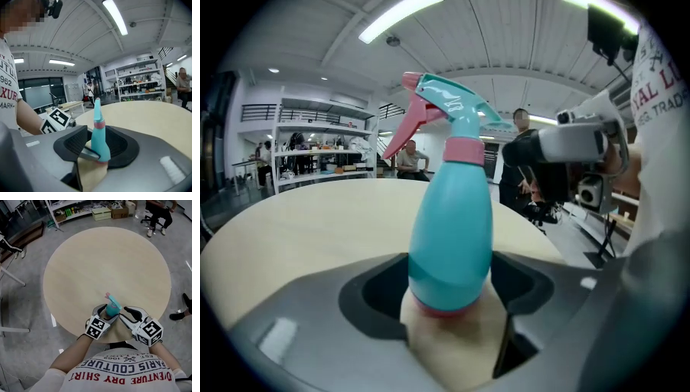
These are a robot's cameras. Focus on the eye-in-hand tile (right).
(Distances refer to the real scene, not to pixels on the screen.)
1. Pixel (408, 170) and pixel (386, 116): distance?
About 5.45m
2. What's the distance from my viewpoint to pixel (386, 116)?
About 5.14m
3. Estimate the camera's range to pixel (363, 116).
About 1.92m
4. Looking at this photo, what's the depth of pixel (516, 101)?
About 2.32m
5. Can you tell how far pixel (490, 92) is from the camera?
About 2.28m
